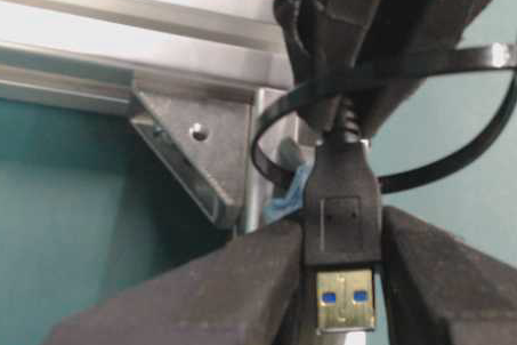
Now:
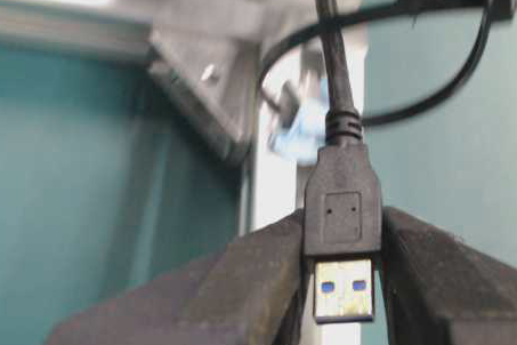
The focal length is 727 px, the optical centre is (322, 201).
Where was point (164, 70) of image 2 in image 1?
[148, 121]
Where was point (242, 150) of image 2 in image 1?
[233, 214]
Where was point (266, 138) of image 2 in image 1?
[259, 205]
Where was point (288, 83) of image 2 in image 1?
[285, 142]
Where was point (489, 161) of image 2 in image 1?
[503, 219]
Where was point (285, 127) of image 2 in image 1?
[282, 188]
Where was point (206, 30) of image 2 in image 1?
[194, 80]
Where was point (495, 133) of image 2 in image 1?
[510, 187]
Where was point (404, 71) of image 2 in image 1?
[411, 120]
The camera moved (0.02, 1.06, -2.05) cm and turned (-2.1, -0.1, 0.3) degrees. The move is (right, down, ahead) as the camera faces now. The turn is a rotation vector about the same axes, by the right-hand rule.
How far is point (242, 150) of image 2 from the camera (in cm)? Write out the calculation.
In image 1: (233, 214)
Lens distortion: small
Corrected for the turn = (233, 214) rotated by (2.1, 0.1, -0.3) degrees = (234, 188)
Shift in y = 188 - 150 = 38 px
Pixels from centre = 188 - 201 = -13 px
Depth = (focal length · move down - pixels from centre · move ahead) / shift = (727 · 1.06 - (-13) · (-2.05)) / 38 = (770.62 - 26.65) / 38 = 743.97 / 38 = 19.6 cm
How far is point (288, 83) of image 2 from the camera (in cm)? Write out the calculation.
In image 1: (285, 142)
Lens distortion: small
Corrected for the turn = (285, 142) rotated by (2.1, 0.1, -0.3) degrees = (286, 115)
Shift in y = 115 - 83 = 32 px
Pixels from centre = 115 - 201 = -86 px
Depth = (focal length · move down - pixels from centre · move ahead) / shift = (727 · 1.06 - (-86) · (-2.05)) / 32 = (770.62 - 176.3) / 32 = 594.32 / 32 = 18.6 cm
